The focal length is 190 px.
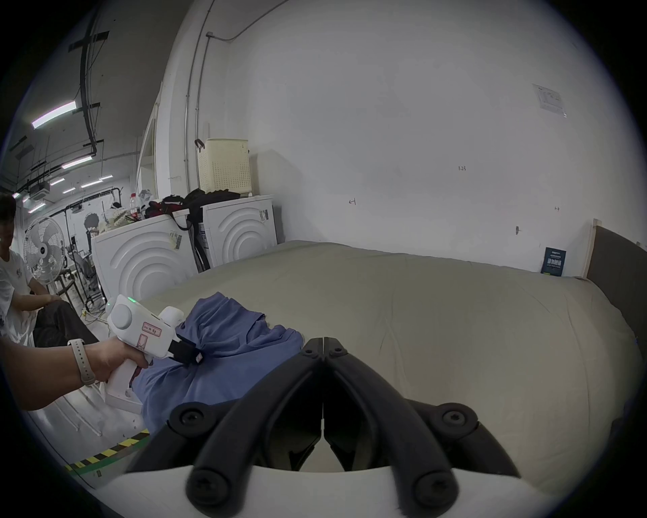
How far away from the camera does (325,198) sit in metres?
1.25

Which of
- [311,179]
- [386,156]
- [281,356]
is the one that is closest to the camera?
[281,356]

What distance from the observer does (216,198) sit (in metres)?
1.03

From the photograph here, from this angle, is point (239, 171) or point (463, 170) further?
point (239, 171)

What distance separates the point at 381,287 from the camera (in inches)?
24.88

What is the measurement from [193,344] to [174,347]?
2.01 inches

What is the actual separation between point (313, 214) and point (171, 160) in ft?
4.95

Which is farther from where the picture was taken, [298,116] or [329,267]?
[298,116]

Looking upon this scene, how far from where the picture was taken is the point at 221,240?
3.437 ft

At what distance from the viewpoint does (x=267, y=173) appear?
146.6 cm

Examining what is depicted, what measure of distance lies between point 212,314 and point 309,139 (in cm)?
121.8

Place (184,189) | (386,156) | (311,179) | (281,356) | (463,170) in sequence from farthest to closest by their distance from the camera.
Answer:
1. (184,189)
2. (311,179)
3. (386,156)
4. (463,170)
5. (281,356)

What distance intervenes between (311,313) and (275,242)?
3.369 feet

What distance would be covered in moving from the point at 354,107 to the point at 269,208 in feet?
3.00

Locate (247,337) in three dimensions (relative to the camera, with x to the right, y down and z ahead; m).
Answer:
(-0.184, 0.189, 0.417)

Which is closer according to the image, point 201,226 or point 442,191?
point 442,191

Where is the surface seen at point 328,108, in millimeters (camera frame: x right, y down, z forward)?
(28, -983, 1001)

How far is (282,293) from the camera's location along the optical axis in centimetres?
63.2

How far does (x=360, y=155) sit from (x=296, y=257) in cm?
70.5

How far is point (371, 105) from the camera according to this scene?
0.86m

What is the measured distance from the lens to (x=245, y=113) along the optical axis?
1.39m

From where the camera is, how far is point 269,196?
1.34m

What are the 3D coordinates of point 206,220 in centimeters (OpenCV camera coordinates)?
(-66.5, -21.8, 93.8)
